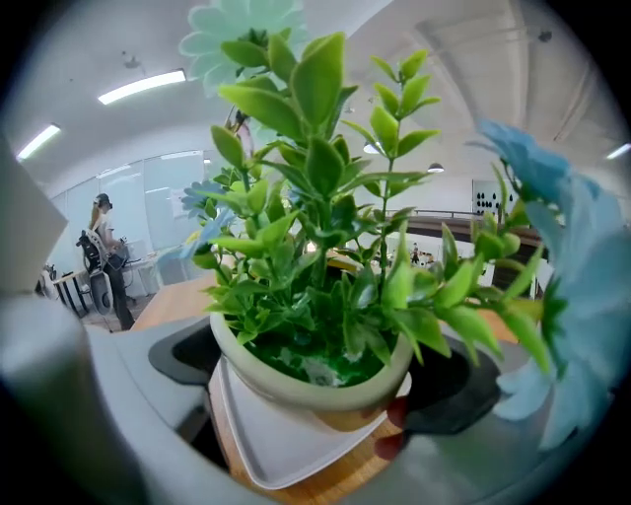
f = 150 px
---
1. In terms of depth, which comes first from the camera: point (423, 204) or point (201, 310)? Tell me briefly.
Point (201, 310), it seems.
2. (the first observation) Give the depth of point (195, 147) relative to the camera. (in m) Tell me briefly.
Depth: 1.92 m.
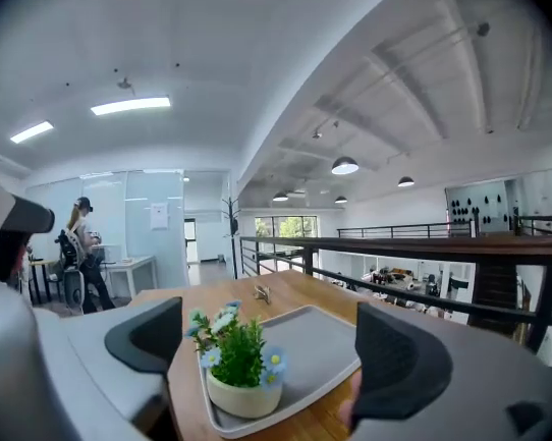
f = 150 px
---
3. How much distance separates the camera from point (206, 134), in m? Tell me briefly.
Roughly 2.90 m.
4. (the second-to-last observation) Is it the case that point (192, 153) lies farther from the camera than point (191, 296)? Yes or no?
Yes.
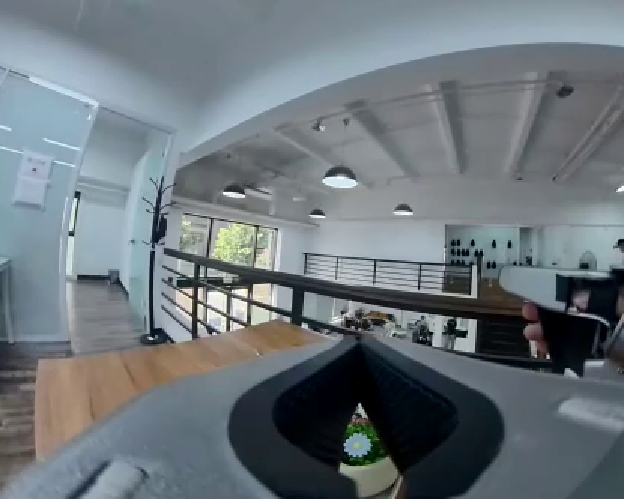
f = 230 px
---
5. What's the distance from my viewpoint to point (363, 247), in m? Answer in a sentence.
It's 7.51 m away.
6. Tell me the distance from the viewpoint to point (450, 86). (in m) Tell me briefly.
2.08 m, roughly.
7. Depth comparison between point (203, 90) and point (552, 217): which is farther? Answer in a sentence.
Point (552, 217) is farther.
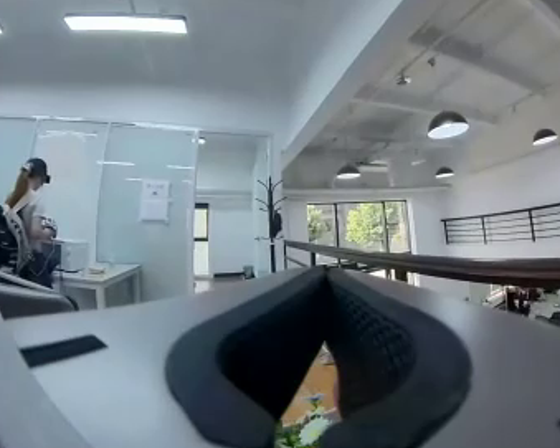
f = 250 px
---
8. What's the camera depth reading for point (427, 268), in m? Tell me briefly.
Around 0.98 m.
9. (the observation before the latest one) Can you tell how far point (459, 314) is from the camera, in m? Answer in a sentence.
The camera is 0.77 m from point (459, 314).
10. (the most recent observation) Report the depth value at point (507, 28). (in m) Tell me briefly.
About 1.89 m.
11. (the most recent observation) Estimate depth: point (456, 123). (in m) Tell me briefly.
2.22 m.
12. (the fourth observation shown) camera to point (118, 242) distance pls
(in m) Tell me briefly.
About 2.84 m.
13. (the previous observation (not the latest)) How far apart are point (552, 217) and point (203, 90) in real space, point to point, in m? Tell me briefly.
8.16 m or so.
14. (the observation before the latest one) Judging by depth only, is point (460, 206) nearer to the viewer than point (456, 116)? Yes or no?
No.
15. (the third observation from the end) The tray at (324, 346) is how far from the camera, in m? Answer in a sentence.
It's about 0.29 m away.
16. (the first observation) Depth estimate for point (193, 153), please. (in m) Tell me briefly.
Roughly 1.94 m.
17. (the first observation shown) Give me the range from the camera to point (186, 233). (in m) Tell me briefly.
Roughly 2.16 m.
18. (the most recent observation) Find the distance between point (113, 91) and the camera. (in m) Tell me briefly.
Approximately 2.73 m.
